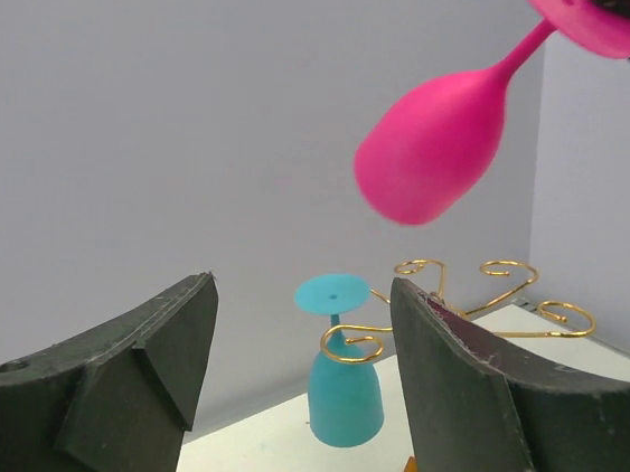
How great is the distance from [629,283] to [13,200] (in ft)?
3.39

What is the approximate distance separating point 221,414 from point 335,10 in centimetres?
70.5

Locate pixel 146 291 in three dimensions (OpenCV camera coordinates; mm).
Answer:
(-256, 84, 661)

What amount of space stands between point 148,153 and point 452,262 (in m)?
0.64

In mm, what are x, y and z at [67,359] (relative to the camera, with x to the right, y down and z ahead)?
(-44, 22, 77)

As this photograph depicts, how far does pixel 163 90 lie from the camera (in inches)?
23.11

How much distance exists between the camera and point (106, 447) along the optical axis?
0.08 m

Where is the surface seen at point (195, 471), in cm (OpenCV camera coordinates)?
(-18.4, 36.2, 66.7)

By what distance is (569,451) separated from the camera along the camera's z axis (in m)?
0.05

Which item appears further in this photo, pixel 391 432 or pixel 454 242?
pixel 454 242

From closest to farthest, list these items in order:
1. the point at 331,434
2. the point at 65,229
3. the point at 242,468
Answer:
the point at 331,434, the point at 65,229, the point at 242,468

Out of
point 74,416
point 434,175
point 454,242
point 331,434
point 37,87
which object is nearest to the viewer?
point 74,416

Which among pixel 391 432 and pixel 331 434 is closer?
pixel 331 434

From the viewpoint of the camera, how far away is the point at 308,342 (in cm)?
83.3

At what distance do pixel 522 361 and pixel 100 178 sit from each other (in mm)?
611

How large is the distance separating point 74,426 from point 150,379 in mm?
31

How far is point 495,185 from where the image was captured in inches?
36.53

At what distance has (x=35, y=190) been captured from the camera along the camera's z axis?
555 mm

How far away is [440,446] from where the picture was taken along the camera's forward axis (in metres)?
0.09

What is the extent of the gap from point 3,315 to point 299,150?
480 mm

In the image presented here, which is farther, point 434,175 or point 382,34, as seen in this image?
point 382,34

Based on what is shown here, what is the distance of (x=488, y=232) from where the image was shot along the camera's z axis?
958mm

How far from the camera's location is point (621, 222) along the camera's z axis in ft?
2.70
